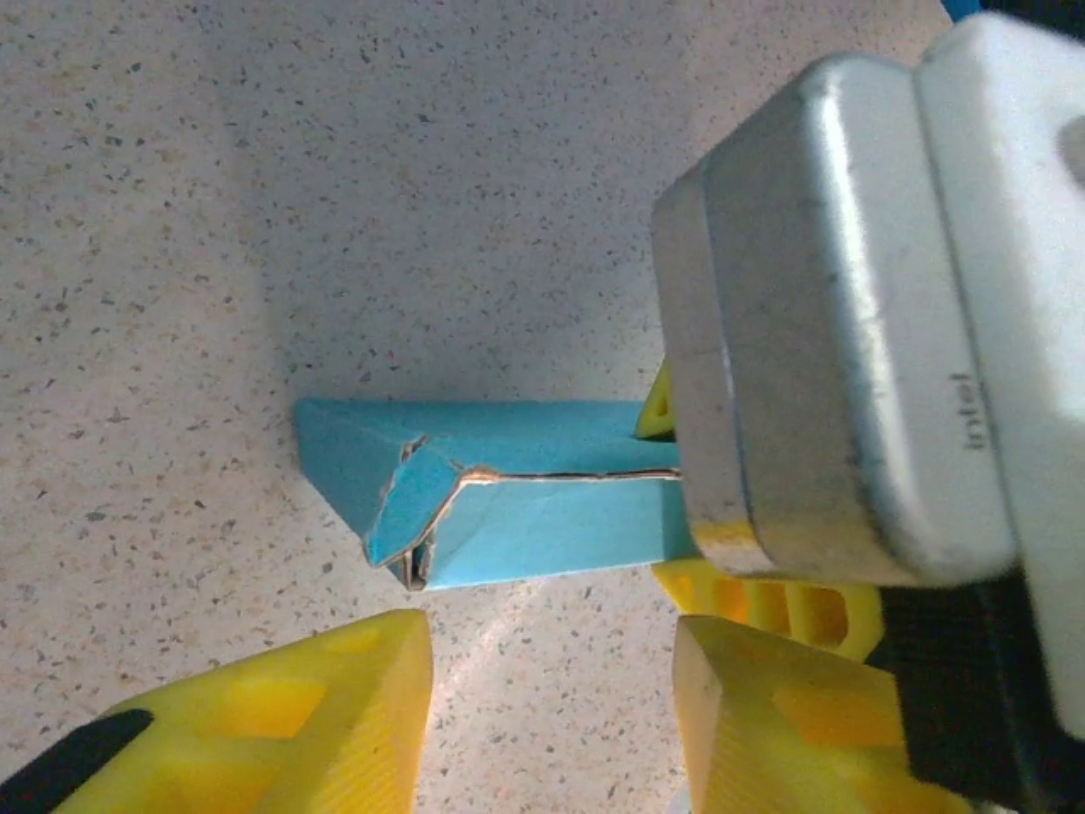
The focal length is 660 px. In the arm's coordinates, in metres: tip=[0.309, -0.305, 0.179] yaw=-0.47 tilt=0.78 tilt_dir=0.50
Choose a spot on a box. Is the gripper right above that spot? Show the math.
Box: at (543, 492)
Spot straight below the gripper: (332, 559)
Error right in the picture ≈ 0.014 m
Error up in the picture ≈ 0.023 m
Picture right, in the arm's axes = (cos(yaw), sin(yaw)) = (cos(-0.47), sin(-0.47)) = (0.892, -0.453)
Picture up, in the arm's axes = (-sin(yaw), cos(yaw)) = (0.453, 0.892)
Move = error right × picture right + error up × picture up = 0.014 × (0.892, -0.453) + 0.023 × (0.453, 0.892) = (0.023, 0.014) m
New position = tip + move = (0.309, -0.305) + (0.023, 0.014) = (0.332, -0.291) m
Length of the move = √(0.023² + 0.014²) = 0.027 m
Lined up (within 0.02 m)? 0.027 ≥ 0.02, so no
